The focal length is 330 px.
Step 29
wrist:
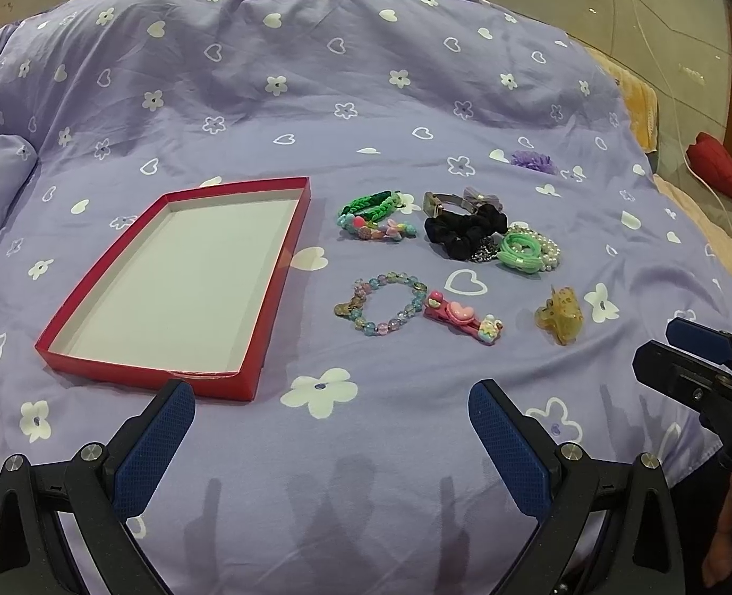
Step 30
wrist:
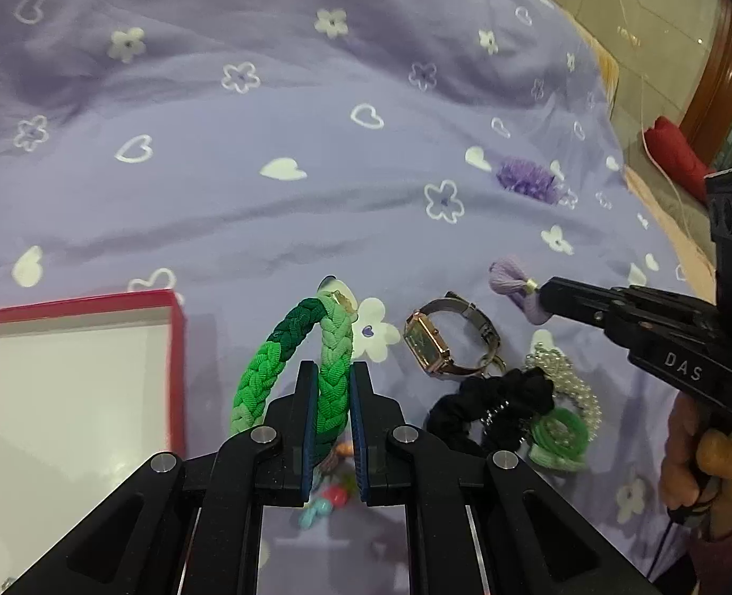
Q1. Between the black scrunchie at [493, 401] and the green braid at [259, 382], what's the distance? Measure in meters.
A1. 0.13

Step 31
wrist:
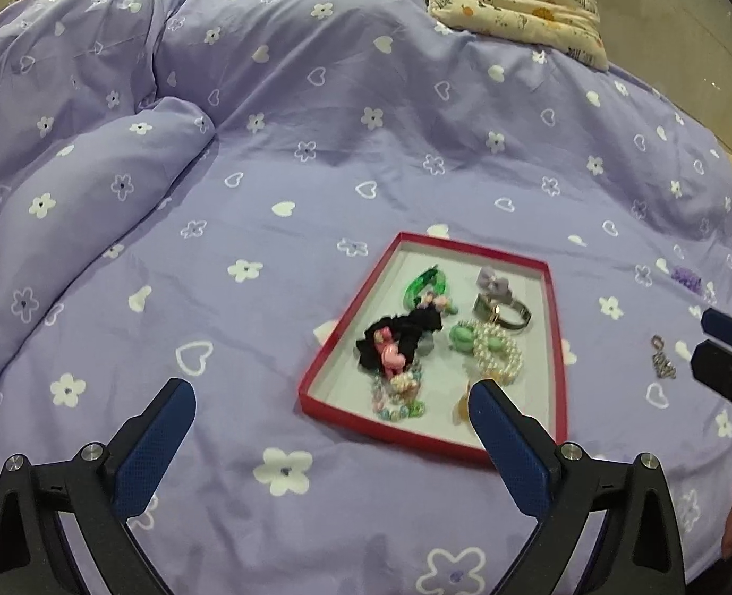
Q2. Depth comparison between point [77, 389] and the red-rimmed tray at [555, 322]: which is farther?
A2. red-rimmed tray at [555, 322]

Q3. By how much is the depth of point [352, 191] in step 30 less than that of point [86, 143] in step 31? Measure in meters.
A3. 0.10

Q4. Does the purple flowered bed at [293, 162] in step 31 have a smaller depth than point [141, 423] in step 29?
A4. No.

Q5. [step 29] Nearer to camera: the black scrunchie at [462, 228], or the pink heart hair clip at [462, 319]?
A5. pink heart hair clip

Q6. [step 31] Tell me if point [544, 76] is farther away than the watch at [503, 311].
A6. Yes.

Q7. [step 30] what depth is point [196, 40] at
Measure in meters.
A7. 0.24

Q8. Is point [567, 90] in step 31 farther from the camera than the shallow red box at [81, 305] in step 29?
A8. Yes.

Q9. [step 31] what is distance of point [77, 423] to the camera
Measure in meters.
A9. 0.19

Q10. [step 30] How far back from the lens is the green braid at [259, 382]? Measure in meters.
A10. 0.12

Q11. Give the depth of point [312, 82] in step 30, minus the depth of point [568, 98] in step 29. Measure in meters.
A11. -0.24

